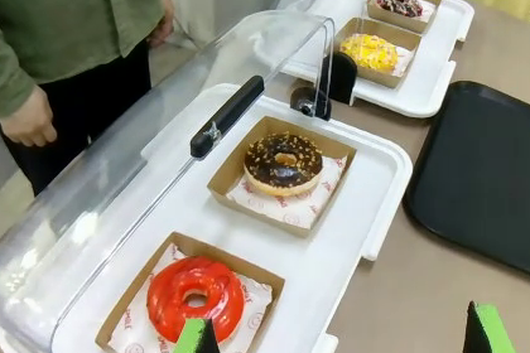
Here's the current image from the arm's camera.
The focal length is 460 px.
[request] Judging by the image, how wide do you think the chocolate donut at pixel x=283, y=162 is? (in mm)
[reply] 92 mm
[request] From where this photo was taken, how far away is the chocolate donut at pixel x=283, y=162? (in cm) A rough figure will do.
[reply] 54 cm
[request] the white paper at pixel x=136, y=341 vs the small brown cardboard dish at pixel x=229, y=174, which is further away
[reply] the small brown cardboard dish
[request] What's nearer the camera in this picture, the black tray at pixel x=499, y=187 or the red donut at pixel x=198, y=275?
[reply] the red donut
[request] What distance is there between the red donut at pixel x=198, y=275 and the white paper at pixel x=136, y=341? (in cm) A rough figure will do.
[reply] 9 cm
